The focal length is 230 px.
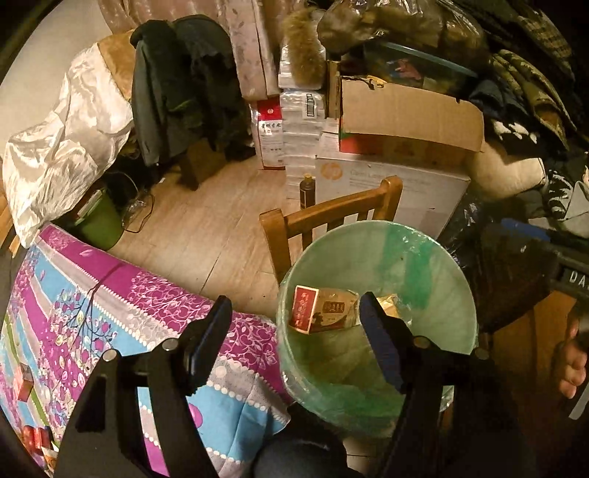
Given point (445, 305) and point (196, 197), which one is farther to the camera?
point (196, 197)

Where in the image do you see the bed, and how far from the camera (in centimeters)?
(110,312), 24.9 centimeters

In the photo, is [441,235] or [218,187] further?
[218,187]

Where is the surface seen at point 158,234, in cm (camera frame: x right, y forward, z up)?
(-75.0, 105.5, 4.2)

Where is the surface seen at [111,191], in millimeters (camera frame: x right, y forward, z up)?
(-1097, 976, 301)

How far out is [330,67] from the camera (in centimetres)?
62.9

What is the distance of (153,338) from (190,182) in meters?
1.240

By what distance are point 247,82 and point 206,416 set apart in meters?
1.183

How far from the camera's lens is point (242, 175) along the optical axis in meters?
1.309

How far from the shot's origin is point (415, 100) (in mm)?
394

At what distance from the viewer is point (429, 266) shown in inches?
11.52

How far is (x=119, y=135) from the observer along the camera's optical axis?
81.5cm

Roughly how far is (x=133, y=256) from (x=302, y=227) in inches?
42.65

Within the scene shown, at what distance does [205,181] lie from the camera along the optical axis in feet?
4.301

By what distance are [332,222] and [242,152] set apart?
1.233 m

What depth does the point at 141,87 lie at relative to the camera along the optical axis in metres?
0.618

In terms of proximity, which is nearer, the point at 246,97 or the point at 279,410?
the point at 279,410

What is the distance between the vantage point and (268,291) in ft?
2.805
